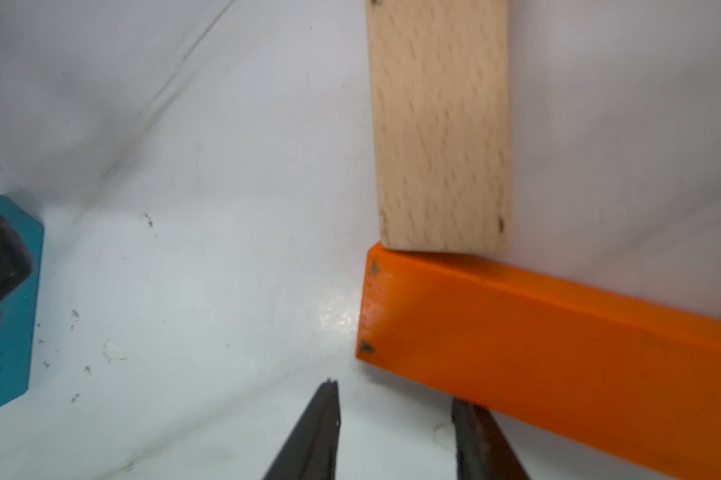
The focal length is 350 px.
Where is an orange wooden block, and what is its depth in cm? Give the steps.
Pixel: (705, 399)
Endpoints: (571, 438), (624, 296)
Size in pixels = √((624 - 571)² + (438 - 296)²) = 152 px
Actual size ≈ 3.2 cm
Distance = focal length · actual size / size in pixels = 350 · 3.2 / 152 = 7.4 cm
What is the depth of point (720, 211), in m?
0.073
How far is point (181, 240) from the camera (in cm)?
12.0
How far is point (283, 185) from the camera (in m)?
0.103
